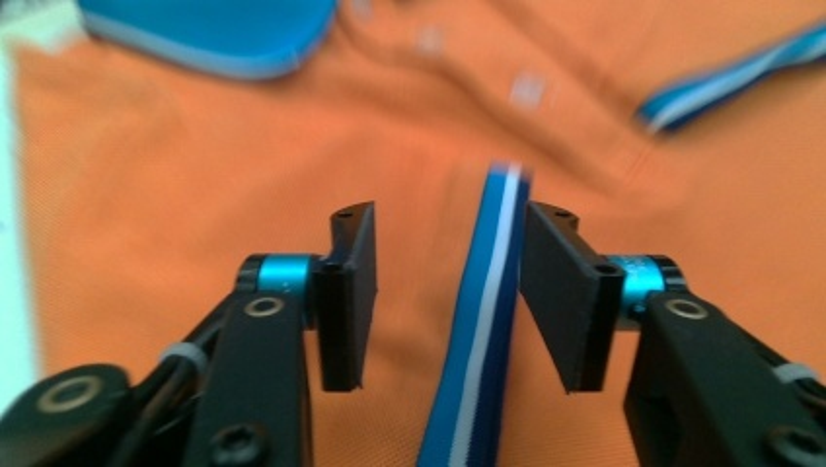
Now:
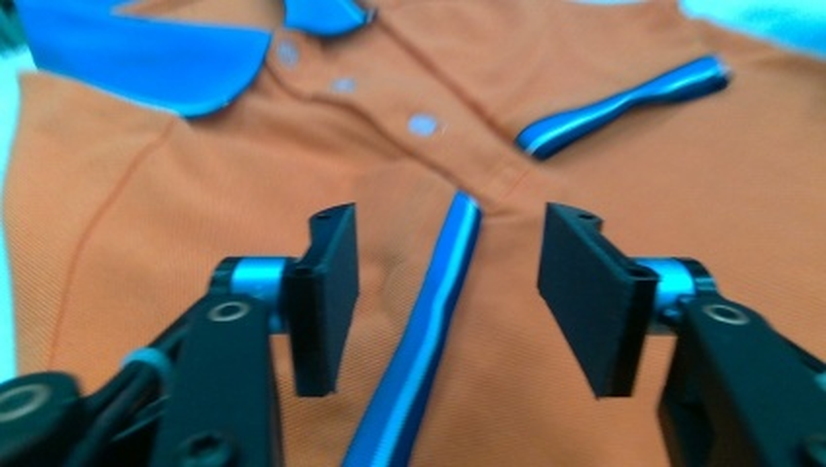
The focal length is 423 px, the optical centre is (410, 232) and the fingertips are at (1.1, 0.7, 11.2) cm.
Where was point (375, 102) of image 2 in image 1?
[469, 67]
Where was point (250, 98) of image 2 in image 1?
[323, 60]
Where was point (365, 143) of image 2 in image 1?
[458, 116]
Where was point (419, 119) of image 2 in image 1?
[521, 89]
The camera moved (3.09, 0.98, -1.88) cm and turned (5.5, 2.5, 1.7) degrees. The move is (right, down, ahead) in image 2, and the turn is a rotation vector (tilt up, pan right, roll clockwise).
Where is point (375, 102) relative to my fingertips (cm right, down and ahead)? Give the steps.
Match in image 1: (469, 67)
Lens distortion: small
Corrected for the turn = (469, 67) rotated by (-5.5, -2.5, -1.7) degrees = (445, 112)
Parallax in x = 445 - 375 = 70 px
Pixels from centre = 445 - 410 = 35 px
Depth = (focal length × move right - pixels from centre × move ahead) / parallax = (423 × 3.09 - 35 × (-1.88)) / 70 = (1307.07 - (-65.8)) / 70 = 1372.87 / 70 = 19.6 cm
Right of the camera = (x - centre x) × depth / focal length = (375 - 410) × 19.6 / 423 = -1.6 cm
Down from the camera = (y - centre y) × depth / focal length = (102 - 232) × 19.6 / 423 = -6.0 cm
From the fingertips = (right, down, depth) - fingertips = (-1.6, -6.0, 19.6) - (1.1, 0.7, 11.2) = (-2.7, -6.7, 8.4) cm
Would closing now pinch that exact spot? no
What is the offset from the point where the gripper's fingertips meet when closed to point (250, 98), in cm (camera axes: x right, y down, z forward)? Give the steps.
Match in image 1: (323, 60)
Lens distortion: small
Corrected for the turn = (323, 60) rotated by (-5.5, -2.5, -1.7) degrees = (302, 107)
Parallax in x = 302 - 250 = 52 px
Pixels from centre = 302 - 410 = -108 px
Depth = (focal length × move right - pixels from centre × move ahead) / parallax = (423 × 3.09 - (-108) × (-1.88)) / 52 = (1307.07 - 203.04) / 52 = 1104.03 / 52 = 21.2 cm
Right of the camera = (x - centre x) × depth / focal length = (250 - 410) × 21.2 / 423 = -8.0 cm
Down from the camera = (y - centre y) × depth / focal length = (98 - 232) × 21.2 / 423 = -6.7 cm
From the fingertips = (right, down, depth) - fingertips = (-8.0, -6.7, 21.2) - (1.1, 0.7, 11.2) = (-9.1, -7.4, 10.0) cm
Would closing now pinch that exact spot? no
